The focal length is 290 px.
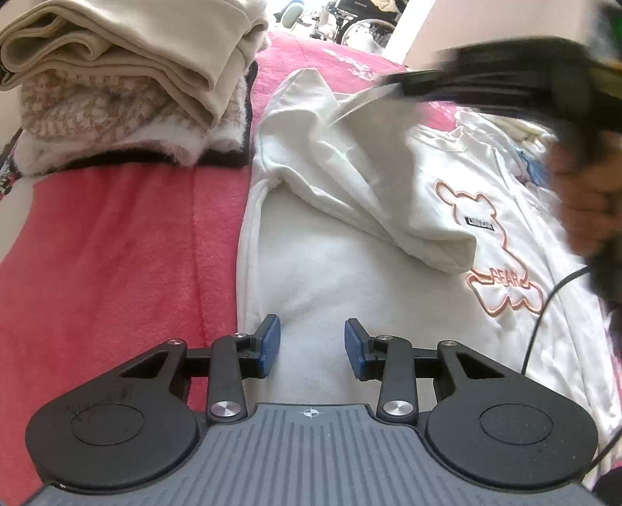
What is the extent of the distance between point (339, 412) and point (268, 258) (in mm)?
126

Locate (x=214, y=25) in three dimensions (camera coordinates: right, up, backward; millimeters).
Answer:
(-71, 164, -149)

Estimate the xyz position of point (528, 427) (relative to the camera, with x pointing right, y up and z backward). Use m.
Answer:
(0.051, -0.040, -0.046)

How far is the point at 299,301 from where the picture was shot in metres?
0.170

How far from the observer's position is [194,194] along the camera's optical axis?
0.628 ft

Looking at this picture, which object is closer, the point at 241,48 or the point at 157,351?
the point at 157,351

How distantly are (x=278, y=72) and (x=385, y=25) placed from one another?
1.750 metres

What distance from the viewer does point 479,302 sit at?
22.0cm

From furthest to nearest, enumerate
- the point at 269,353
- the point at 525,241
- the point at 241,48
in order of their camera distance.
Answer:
the point at 525,241
the point at 241,48
the point at 269,353

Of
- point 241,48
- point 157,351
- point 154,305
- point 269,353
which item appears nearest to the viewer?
point 157,351

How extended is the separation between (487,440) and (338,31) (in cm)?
226.7

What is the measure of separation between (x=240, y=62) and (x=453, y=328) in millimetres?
277

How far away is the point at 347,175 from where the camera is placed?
0.728 feet

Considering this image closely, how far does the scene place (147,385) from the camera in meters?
0.066

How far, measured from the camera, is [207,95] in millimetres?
162

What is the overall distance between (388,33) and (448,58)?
2004mm

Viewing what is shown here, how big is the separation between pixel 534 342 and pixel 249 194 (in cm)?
29.3

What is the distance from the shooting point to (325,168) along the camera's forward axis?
0.225 meters

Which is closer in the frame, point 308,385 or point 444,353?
point 444,353

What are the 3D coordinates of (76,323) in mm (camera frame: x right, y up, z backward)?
(-132, -36, -119)

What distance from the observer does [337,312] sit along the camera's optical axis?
17.5 centimetres

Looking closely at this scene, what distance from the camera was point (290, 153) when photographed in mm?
231
